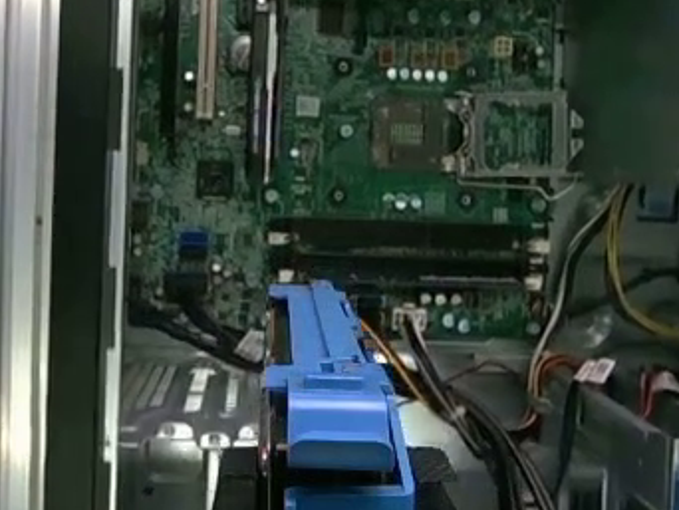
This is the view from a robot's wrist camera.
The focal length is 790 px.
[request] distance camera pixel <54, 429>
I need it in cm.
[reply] ~29.9 centimeters
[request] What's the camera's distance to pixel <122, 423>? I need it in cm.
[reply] ~34.2 centimeters
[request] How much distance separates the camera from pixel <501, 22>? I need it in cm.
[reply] ~46.0 centimeters
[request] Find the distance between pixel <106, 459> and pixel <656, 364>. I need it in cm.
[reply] ~32.1 centimeters
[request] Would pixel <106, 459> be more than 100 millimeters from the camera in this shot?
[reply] yes
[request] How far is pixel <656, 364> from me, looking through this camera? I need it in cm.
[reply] ~47.7 centimeters
